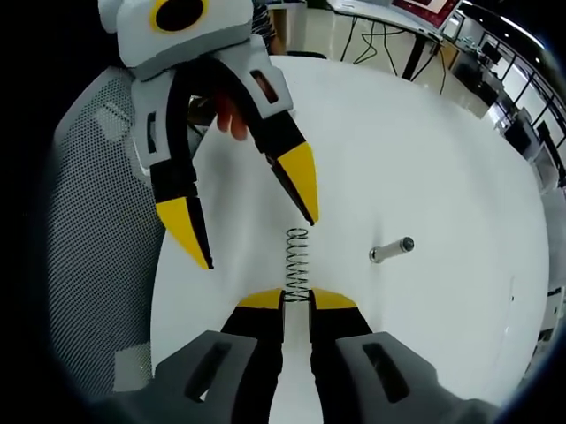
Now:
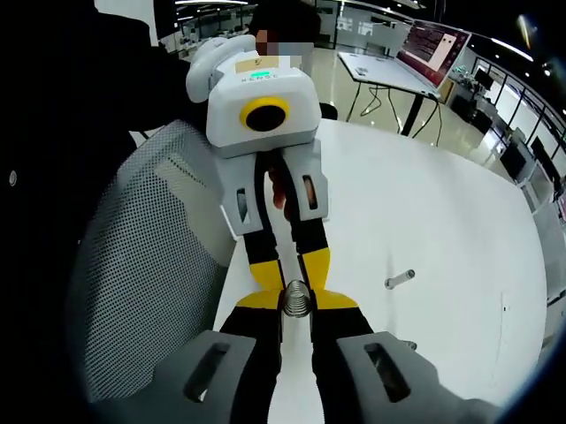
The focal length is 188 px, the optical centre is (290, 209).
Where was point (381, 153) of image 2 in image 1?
[371, 90]
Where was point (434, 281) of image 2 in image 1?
[440, 253]
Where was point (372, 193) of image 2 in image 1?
[356, 131]
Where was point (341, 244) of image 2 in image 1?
hidden
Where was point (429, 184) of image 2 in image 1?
[432, 130]
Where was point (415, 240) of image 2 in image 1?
[415, 194]
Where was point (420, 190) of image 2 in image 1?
[421, 134]
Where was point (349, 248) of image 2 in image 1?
[319, 199]
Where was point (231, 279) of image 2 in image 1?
[167, 241]
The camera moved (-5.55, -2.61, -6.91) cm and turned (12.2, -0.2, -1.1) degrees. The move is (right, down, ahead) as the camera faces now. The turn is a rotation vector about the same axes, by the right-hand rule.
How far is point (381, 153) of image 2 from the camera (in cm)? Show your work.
Same point in image 1: (371, 90)
Lens distortion: too large to triangulate
Depth by eye ≈ 38.0 cm
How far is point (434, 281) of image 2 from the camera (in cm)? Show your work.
Same point in image 1: (440, 253)
Lens distortion: too large to triangulate
Depth by eye ≈ 21.9 cm
